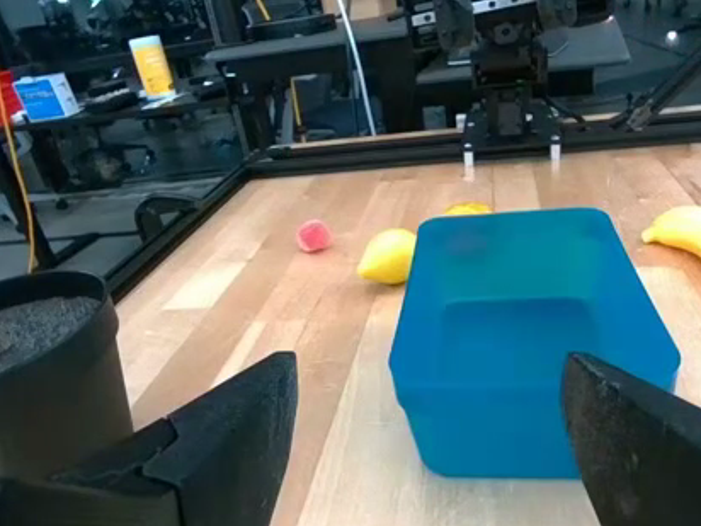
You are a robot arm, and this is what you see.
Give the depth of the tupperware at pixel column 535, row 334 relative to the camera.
About 360mm from the camera.
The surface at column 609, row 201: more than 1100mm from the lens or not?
No
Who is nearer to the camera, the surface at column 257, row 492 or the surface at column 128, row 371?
The surface at column 257, row 492 is closest.
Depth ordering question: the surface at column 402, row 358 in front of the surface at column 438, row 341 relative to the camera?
Yes
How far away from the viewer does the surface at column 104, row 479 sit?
58mm, roughly.
